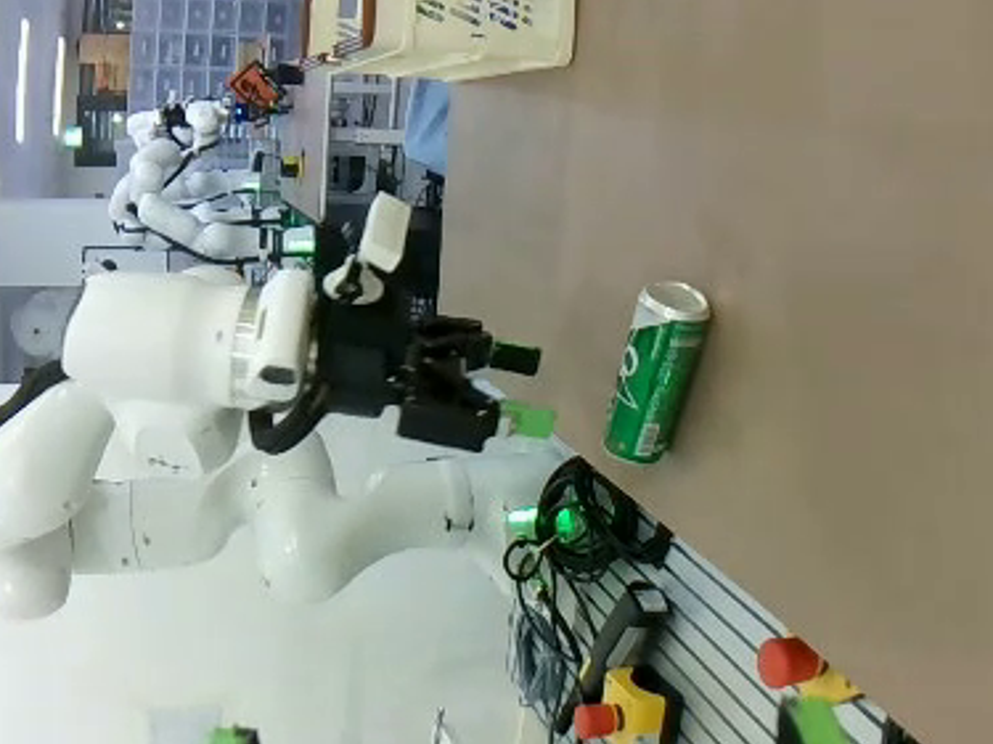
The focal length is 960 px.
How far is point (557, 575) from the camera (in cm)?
116.7
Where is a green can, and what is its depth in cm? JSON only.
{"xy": [663, 350], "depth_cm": 67.0}
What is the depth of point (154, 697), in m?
2.011
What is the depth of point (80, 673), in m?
1.959
